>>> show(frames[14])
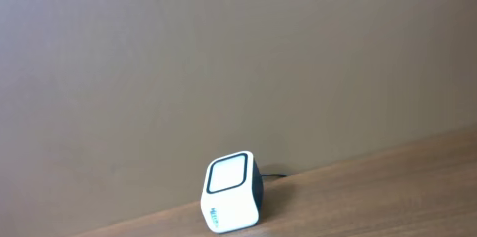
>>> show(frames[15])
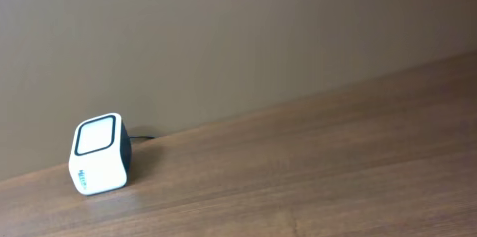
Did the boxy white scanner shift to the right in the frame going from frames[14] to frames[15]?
No
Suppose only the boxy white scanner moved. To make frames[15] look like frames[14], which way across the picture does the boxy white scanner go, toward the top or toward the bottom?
Toward the bottom
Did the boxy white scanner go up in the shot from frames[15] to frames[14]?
No
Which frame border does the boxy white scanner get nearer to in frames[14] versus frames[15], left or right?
Right
